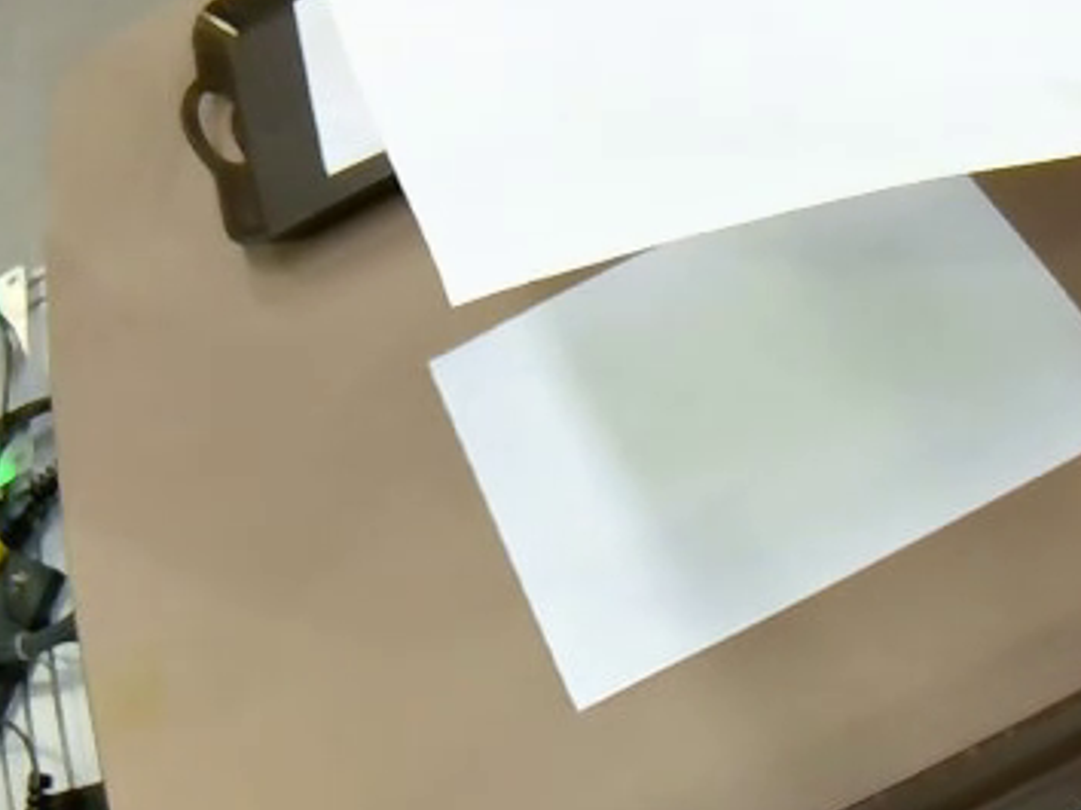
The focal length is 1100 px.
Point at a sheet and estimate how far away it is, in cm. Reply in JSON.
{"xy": [722, 426], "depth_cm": 50.9}
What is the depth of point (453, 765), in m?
0.473
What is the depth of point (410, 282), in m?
0.583
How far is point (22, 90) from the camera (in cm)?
228.5
